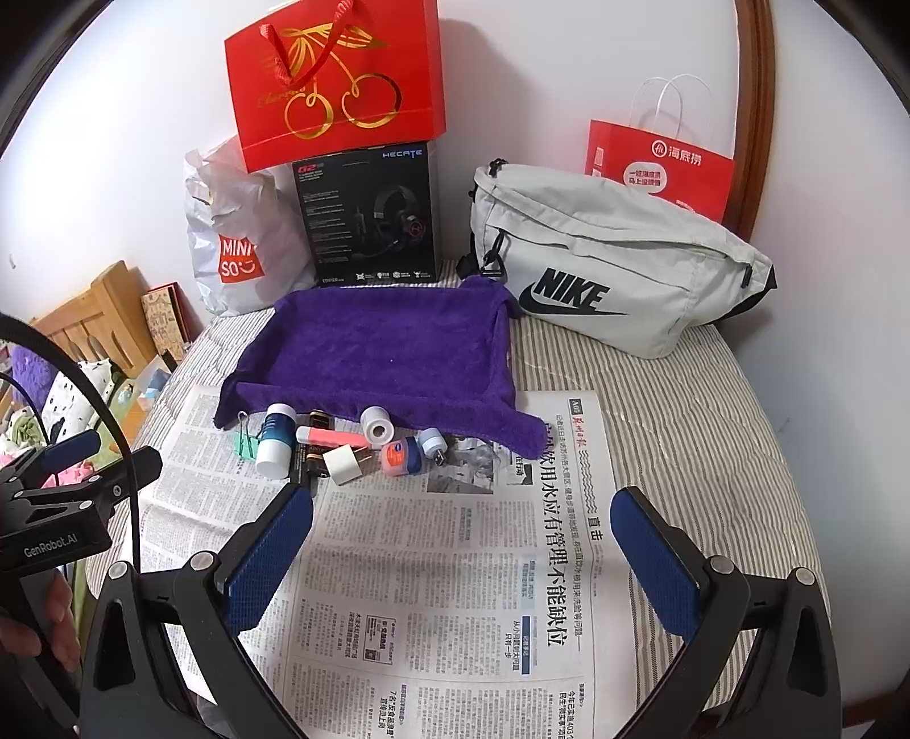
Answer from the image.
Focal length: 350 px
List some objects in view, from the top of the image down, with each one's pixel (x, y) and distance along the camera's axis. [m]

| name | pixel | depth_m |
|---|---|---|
| red paper bag | [698, 179] | 0.377 |
| black headphone box | [370, 214] | 0.472 |
| white plastic bag | [249, 249] | 0.425 |
| white Nike bag | [611, 262] | 0.369 |
| purple towel | [429, 357] | 0.426 |
| white tape roll | [376, 423] | 0.320 |
| pink highlighter | [311, 436] | 0.321 |
| green binder clip | [245, 446] | 0.335 |
| white tape roll | [342, 464] | 0.303 |
| newspaper | [465, 597] | 0.237 |

